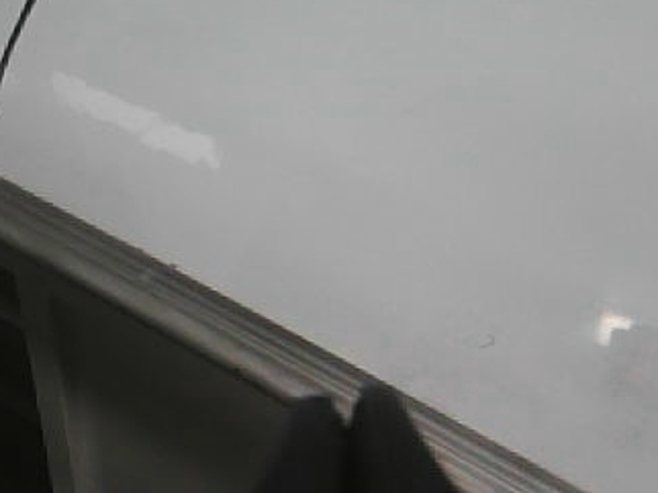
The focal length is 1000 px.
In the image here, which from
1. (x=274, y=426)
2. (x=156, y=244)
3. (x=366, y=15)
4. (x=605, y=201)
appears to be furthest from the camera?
(x=274, y=426)

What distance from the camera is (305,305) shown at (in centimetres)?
30.7

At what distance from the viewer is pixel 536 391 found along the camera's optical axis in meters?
0.28

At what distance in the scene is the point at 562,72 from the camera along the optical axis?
279mm

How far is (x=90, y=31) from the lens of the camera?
34.1cm

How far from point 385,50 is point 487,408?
4.33 inches

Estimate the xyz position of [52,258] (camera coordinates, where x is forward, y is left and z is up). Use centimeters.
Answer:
(34.0, 9.3, -0.4)

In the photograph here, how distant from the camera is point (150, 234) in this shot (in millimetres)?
329

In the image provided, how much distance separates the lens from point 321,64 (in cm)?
30.8

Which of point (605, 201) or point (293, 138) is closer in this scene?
point (605, 201)

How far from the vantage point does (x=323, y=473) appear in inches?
3.68

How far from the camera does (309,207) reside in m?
0.31

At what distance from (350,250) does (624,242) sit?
3.16 inches

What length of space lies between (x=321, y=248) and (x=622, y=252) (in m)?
0.09

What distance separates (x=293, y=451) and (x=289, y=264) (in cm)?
21.2

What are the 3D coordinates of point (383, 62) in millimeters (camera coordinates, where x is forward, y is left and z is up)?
(301, -16, 56)

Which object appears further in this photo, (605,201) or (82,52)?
(82,52)

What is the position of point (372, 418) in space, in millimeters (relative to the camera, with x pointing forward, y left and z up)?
(105, -5, -18)

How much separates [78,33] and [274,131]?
8.4cm

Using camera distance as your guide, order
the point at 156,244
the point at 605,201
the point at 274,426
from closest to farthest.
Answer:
the point at 605,201, the point at 156,244, the point at 274,426

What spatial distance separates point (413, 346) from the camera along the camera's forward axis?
29.4 centimetres

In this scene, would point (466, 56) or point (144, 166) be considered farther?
point (144, 166)

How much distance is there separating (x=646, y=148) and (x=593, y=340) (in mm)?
54
